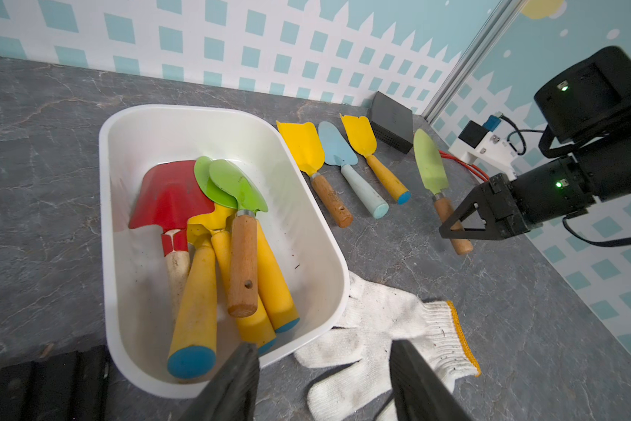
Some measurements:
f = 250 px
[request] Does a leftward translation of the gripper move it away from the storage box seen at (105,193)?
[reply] Nope.
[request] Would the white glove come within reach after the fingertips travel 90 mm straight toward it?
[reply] Nope.
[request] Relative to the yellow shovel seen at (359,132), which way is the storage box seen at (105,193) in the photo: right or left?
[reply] Left.
